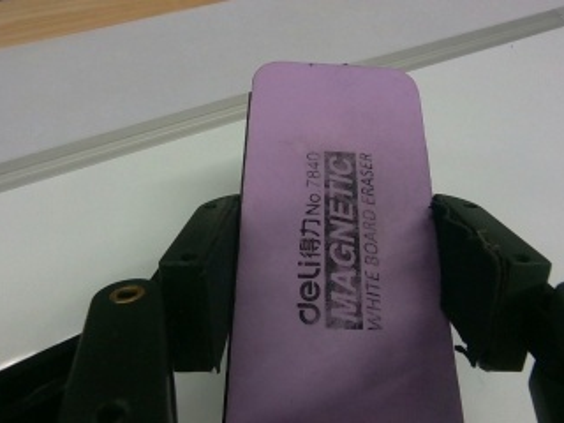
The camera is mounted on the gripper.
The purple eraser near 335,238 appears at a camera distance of 9 cm.
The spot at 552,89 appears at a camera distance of 23 cm.
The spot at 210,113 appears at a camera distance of 21 cm.
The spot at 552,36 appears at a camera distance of 25 cm.
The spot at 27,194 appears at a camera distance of 19 cm.
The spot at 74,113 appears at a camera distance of 23 cm.
